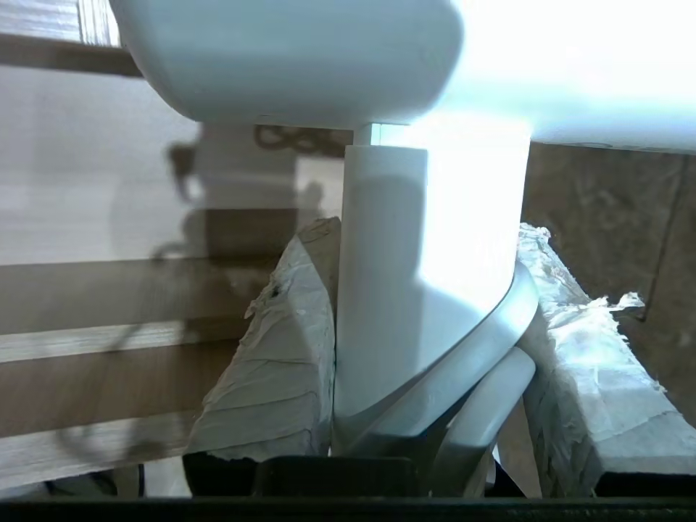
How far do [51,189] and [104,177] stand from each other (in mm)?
39

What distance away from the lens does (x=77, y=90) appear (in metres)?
0.357

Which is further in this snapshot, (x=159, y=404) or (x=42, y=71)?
(x=42, y=71)

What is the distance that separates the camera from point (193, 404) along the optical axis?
0.275m

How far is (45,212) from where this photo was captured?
1.241 ft

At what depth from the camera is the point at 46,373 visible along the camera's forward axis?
292 millimetres

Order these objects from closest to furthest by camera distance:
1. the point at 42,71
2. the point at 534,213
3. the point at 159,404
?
the point at 159,404, the point at 42,71, the point at 534,213

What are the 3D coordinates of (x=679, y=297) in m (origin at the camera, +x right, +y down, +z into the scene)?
(0.255, 0.028, 0.337)

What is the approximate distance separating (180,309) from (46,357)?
8.4 cm

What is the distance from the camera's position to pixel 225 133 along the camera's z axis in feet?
1.307

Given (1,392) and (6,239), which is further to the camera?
(6,239)

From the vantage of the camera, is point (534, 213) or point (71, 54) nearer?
point (71, 54)

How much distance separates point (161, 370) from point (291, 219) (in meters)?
0.189

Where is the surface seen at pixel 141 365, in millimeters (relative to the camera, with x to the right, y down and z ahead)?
(-130, 66, 305)

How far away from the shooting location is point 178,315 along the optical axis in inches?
13.20

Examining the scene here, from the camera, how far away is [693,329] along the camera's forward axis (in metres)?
0.327

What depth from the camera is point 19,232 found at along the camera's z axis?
378 millimetres

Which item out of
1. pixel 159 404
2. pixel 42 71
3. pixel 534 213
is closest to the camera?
pixel 159 404

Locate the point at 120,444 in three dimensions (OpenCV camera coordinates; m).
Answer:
(-0.119, 0.097, 0.253)

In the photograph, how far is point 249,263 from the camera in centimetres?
43.0

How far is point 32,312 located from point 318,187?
23.9 cm

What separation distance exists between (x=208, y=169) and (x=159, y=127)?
4.8 centimetres

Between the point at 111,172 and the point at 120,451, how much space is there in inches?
8.85
